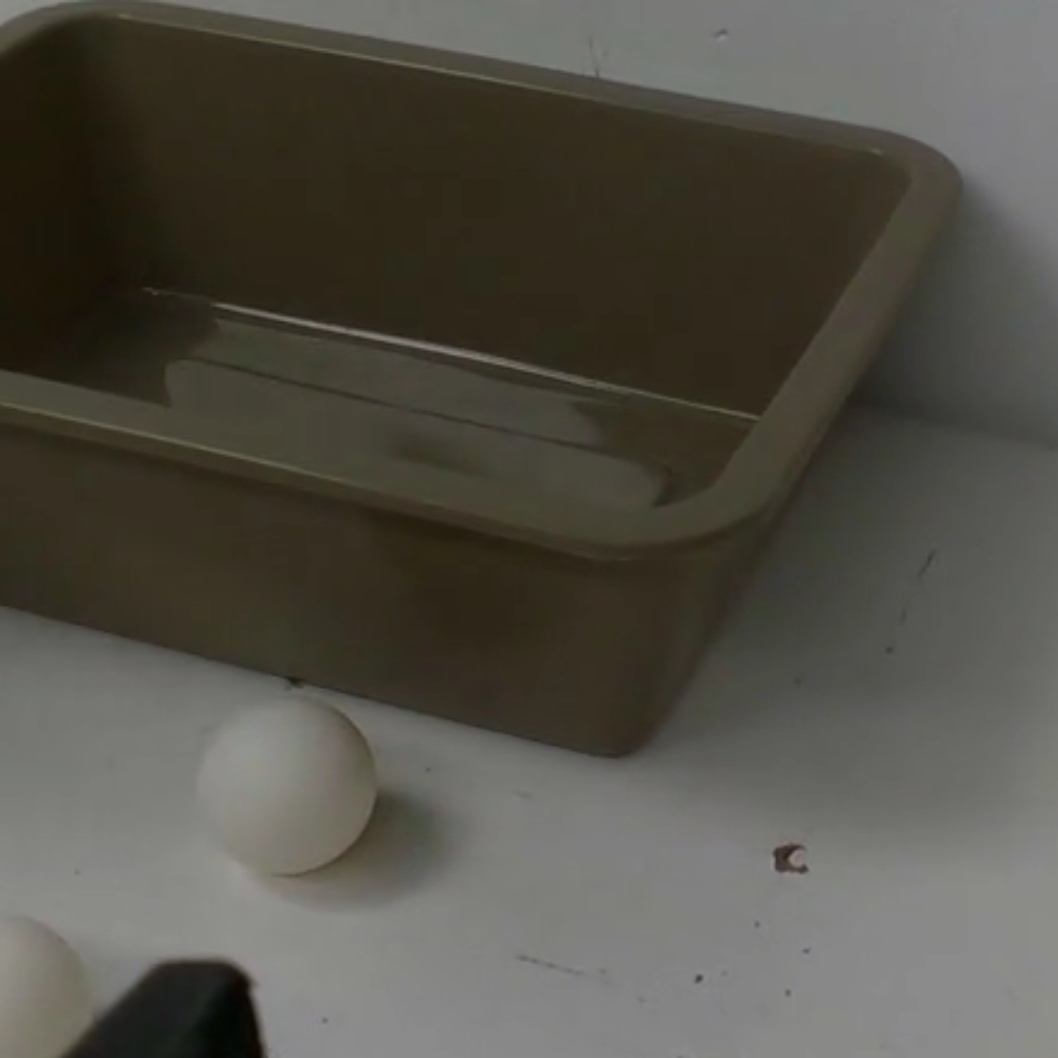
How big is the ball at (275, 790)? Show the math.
Physical size ~ 3.9 cm
Opposite edges: (207, 816), (370, 756)
Apparent size = sqrt((370 - 207)**2 + (816 - 756)**2) = 174 px
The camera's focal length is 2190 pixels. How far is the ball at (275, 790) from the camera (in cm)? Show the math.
Depth = focal length * physical size / apparent size = 2190 * 3.9 / 174 = 49.1 cm
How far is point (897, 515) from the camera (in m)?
0.647
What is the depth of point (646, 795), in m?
0.540
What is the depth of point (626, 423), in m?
0.679
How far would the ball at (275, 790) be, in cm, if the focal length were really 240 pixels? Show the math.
Depth = focal length * physical size / apparent size = 240 * 3.9 / 174 = 5.4 cm
